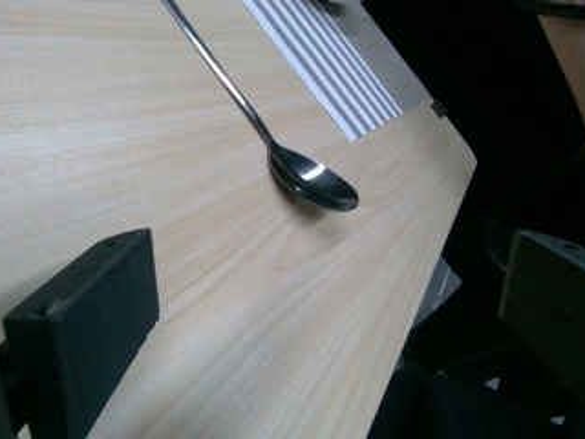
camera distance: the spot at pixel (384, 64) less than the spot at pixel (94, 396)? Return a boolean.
false

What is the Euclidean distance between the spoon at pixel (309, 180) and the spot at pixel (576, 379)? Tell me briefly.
Looks like 13.3 centimeters.

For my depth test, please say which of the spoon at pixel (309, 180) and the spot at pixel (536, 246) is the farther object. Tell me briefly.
The spoon at pixel (309, 180), I'd say.

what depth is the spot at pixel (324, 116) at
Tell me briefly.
Roughly 26.4 centimeters from the viewpoint.

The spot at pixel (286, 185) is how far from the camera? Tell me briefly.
18.4 centimeters.

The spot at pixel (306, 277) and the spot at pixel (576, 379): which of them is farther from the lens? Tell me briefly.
The spot at pixel (306, 277) is deeper.

